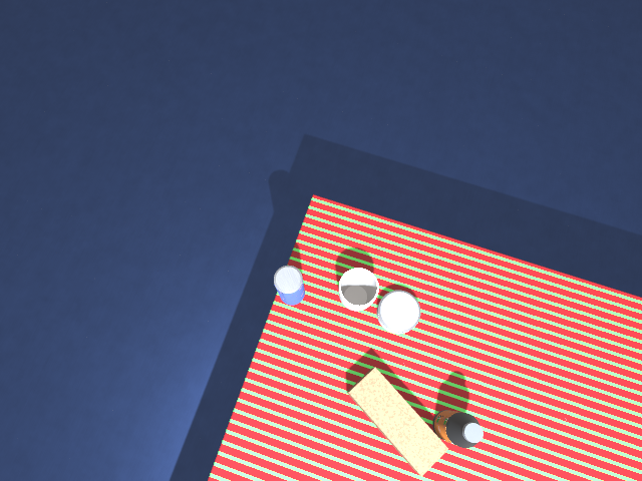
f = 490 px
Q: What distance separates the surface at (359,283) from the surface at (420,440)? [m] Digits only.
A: 0.317
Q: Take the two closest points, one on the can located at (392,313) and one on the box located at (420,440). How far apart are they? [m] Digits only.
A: 0.081
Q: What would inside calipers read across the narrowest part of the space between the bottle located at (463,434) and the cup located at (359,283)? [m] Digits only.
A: 0.237
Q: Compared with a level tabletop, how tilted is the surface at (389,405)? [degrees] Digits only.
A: 0
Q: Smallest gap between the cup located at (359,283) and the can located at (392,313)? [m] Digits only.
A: 0.015
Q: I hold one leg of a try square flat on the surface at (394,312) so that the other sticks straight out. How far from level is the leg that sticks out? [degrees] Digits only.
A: 90
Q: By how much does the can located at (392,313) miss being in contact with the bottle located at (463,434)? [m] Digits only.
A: 0.162
